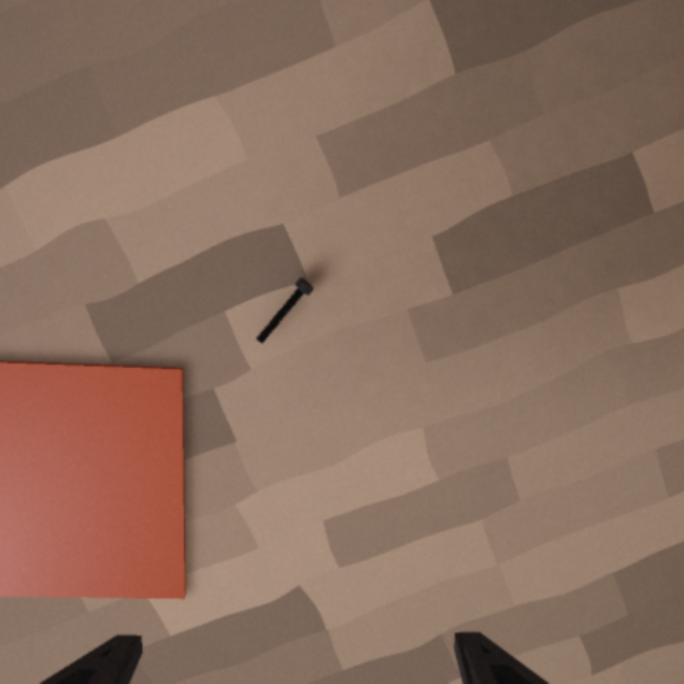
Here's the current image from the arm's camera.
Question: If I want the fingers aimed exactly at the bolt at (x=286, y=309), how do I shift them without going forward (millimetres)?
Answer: Left by 7 mm, up by 69 mm.

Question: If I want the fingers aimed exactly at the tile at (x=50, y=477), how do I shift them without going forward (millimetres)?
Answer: Left by 85 mm, up by 13 mm.

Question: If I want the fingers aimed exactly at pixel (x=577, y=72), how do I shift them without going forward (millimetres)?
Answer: Right by 79 mm, up by 137 mm.

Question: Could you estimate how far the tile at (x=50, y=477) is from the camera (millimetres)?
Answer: 199 mm.

